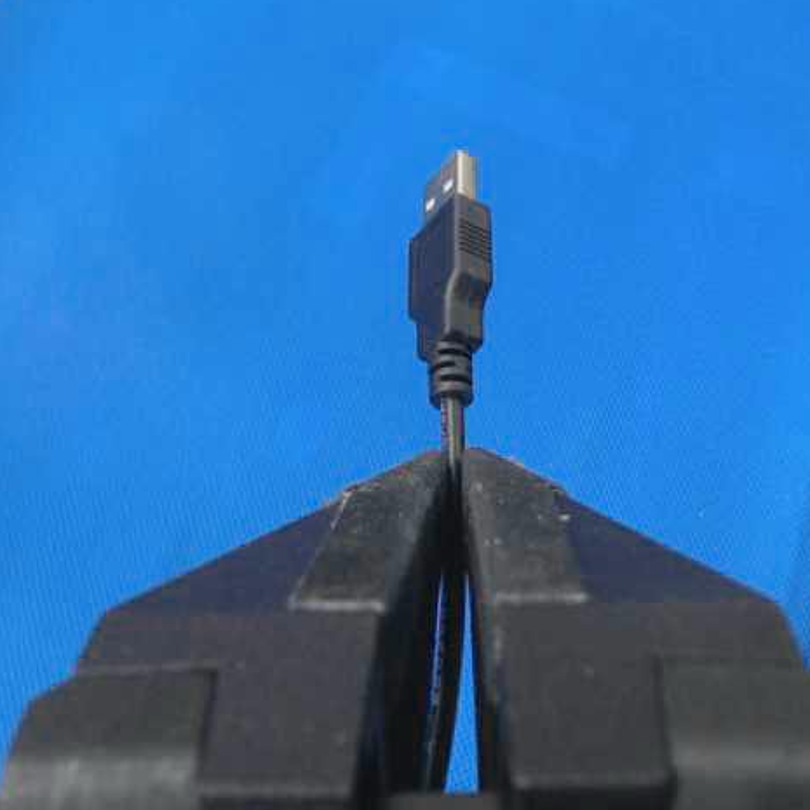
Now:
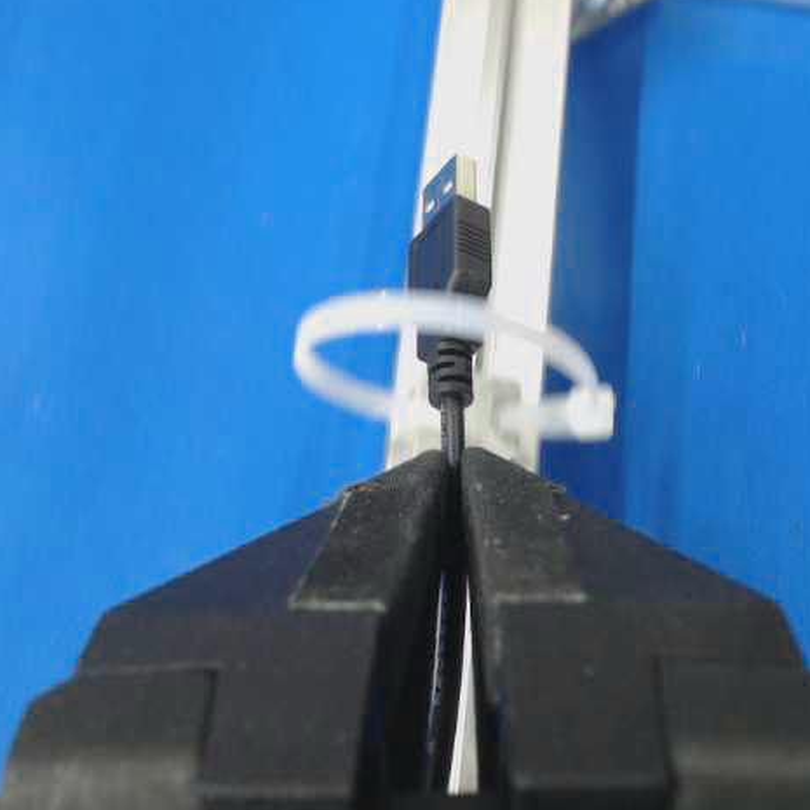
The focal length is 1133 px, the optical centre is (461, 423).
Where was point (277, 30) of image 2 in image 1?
[730, 323]
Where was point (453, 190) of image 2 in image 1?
moved
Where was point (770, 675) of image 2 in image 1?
on the gripper
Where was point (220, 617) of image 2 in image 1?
on the gripper
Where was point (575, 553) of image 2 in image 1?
on the gripper
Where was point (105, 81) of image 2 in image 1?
[573, 342]
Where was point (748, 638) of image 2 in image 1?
on the gripper
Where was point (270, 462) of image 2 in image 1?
hidden
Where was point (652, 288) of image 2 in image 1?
out of view
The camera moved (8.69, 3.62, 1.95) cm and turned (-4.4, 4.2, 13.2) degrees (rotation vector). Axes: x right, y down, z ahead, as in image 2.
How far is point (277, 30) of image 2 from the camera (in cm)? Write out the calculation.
In image 1: (730, 323)
Lens distortion: small
Without the rotation = (730, 323) rotated by (4.4, -4.2, -13.2) degrees = (607, 188)
Parallax in x = 607 - 277 = 330 px
Pixels from centre = 607 - 461 = 146 px
Depth = (focal length × move right - pixels from centre × move ahead) / parallax = (1133 × 8.69 - 146 × 1.95) / 330 = (9845.77 - 284.7) / 330 = 9561.07 / 330 = 29.0 cm
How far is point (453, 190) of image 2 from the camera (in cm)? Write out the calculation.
In image 1: it moved, so can't triangulate
Depth ≈ 15.8 cm
